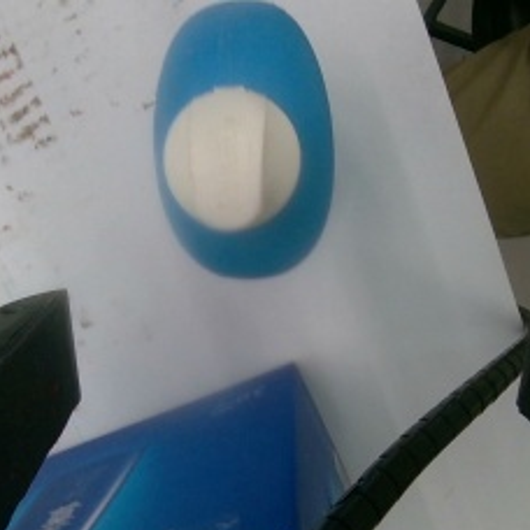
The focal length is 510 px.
Query: How far should the jaws open to grab the white cap?
[a] 9.5 cm
[b] 5.7 cm
[c] 15.7 cm
[d] 3.4 cm
Result: d
Query: Camera-to-white cap range?
[a] 11.4 cm
[b] 16.4 cm
[c] 23.5 cm
Result: a
